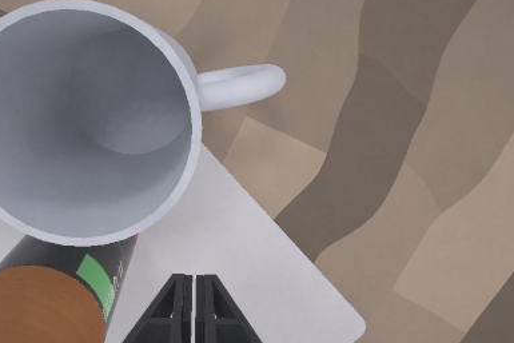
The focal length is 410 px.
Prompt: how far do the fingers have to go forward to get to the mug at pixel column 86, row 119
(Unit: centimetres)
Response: 13.5 cm

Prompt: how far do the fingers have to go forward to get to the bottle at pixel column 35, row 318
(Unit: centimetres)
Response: 2.3 cm

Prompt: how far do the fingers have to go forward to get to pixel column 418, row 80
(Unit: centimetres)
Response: 14.0 cm

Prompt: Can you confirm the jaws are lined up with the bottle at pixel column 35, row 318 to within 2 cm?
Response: no

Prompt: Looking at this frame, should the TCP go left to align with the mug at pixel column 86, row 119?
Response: yes

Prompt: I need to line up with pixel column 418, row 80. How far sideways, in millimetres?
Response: right 131 mm

